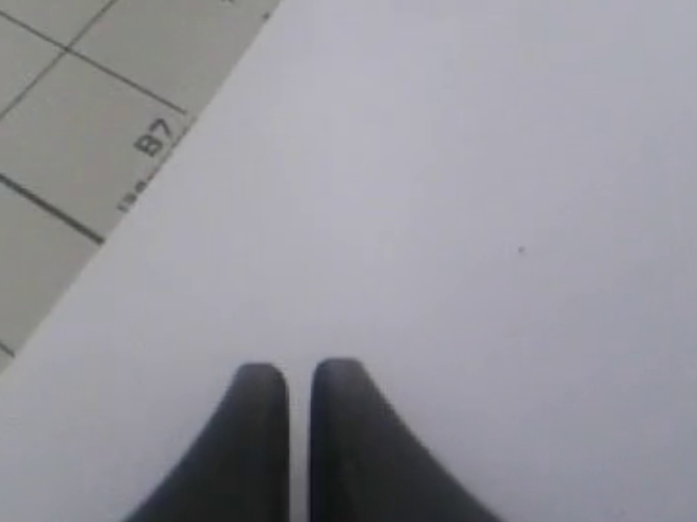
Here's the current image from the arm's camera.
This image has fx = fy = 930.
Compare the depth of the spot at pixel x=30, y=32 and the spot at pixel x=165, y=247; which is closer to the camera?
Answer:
spot at pixel x=165, y=247
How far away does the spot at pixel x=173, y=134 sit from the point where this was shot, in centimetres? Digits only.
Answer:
16.1
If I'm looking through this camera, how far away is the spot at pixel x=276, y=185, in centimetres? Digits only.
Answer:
15.4
